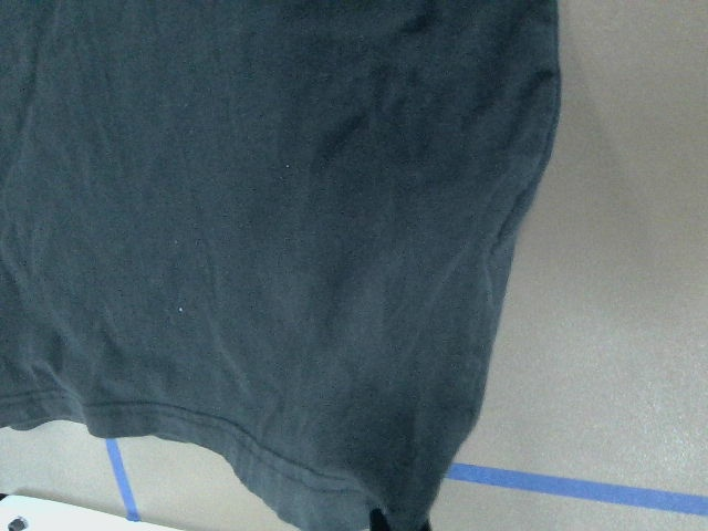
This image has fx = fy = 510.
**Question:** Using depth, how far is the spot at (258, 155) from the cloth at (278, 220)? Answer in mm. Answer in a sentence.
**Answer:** The estimated distance from the cloth at (278, 220) to the spot at (258, 155) is 30 mm.

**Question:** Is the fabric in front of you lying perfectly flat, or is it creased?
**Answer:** It is creased, with soft folds and a bunched-up lower edge.

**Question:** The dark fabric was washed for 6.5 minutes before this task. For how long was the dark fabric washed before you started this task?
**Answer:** It was washed for 6.5 minutes.

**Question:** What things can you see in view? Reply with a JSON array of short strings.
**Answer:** ["dark fabric with a stitched hem", "pale tabletop", "blue lines on the tabletop", "white object at the lower left edge", "dark tips at the bottom edge"]

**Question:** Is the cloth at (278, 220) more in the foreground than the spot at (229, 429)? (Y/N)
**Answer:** Y

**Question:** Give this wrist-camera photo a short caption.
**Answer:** Dark fabric held over a table

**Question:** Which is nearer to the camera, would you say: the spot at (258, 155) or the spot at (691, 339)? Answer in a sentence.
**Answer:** Between the spot at (691, 339) and the spot at (258, 155), the nearer to the camera turns out to be the spot at (691, 339).

